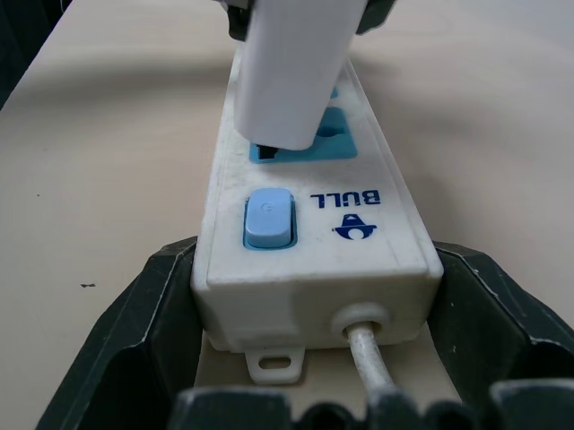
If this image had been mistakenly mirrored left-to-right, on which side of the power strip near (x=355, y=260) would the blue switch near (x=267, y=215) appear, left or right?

right

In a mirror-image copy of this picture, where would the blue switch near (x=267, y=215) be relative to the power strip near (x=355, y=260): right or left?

right

